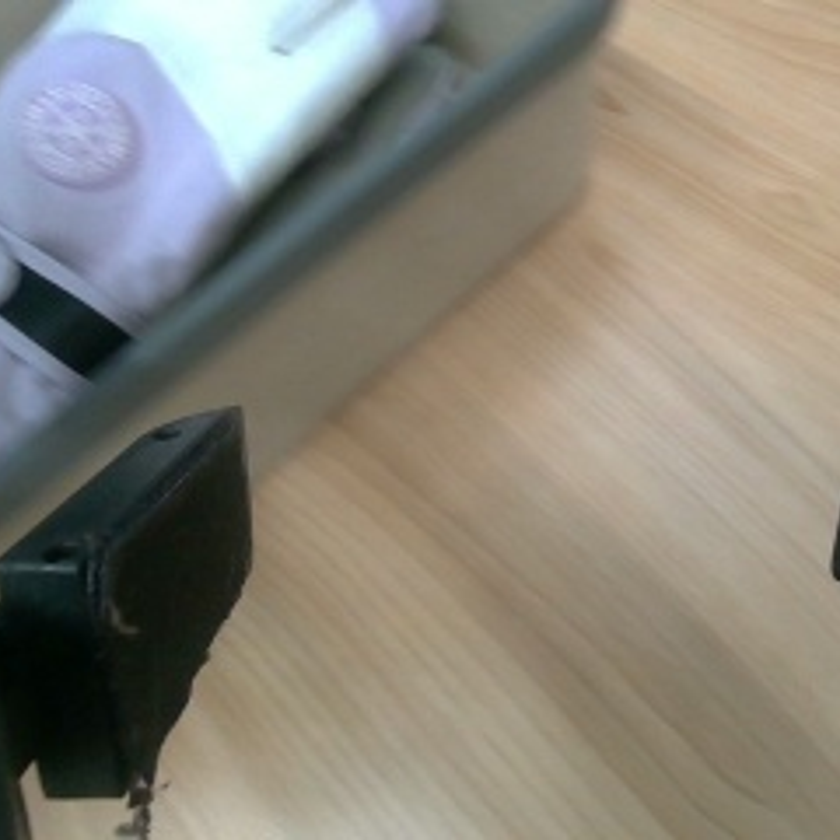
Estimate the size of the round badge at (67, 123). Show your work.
Physical span ≈ 3.2 cm
Edge pixels: (38, 94), (117, 173)
Span in pixels = √((117 - 38)² + (173 - 94)²) = 112 px
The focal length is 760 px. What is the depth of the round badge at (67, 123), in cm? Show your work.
Depth = focal length · physical span / span in pixels = 760 · 3.2 / 112 = 21.7 cm
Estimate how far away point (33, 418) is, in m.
0.191
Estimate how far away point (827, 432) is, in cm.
22.6
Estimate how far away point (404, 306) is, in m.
0.231
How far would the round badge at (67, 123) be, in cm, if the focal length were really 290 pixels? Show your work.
Depth = focal length · physical span / span in pixels = 290 · 3.2 / 112 = 8.3 cm
